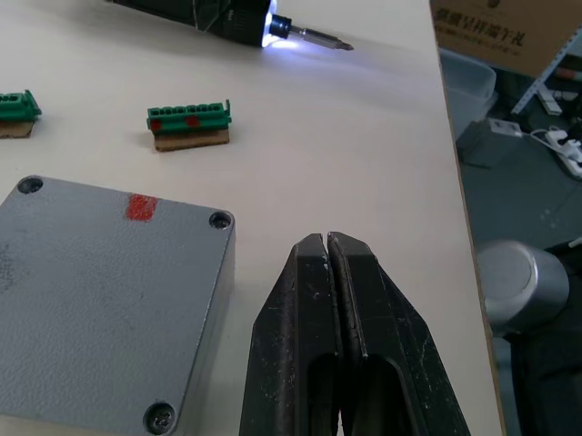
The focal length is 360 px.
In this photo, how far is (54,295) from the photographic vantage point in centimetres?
10.0

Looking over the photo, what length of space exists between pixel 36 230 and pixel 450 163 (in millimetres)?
230

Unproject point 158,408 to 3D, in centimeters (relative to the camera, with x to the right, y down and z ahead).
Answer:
(-3.3, 4.8, 8.9)

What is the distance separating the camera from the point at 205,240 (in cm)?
11.7

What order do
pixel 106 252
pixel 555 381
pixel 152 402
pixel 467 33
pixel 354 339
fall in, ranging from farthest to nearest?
1. pixel 467 33
2. pixel 555 381
3. pixel 106 252
4. pixel 152 402
5. pixel 354 339

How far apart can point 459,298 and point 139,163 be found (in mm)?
188

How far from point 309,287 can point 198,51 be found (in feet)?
0.834

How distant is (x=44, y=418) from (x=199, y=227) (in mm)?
64

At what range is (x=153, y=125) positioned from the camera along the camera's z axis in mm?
200

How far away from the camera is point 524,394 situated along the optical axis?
279 mm

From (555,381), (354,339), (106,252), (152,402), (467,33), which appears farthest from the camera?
(467,33)

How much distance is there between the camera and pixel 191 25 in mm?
286

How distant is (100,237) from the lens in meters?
0.112

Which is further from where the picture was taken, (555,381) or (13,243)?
(555,381)

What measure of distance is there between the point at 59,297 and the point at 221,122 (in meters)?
0.141

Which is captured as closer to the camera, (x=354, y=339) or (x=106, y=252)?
(x=354, y=339)

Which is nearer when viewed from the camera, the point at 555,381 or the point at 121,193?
the point at 121,193

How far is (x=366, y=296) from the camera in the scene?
67 mm

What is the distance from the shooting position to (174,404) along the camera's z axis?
89mm

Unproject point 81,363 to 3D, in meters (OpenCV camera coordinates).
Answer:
(-0.054, 0.038, 0.091)

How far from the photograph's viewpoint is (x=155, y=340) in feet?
0.318

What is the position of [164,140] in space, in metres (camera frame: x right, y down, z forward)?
(-0.074, -0.045, 0.206)

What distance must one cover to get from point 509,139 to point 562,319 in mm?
1096
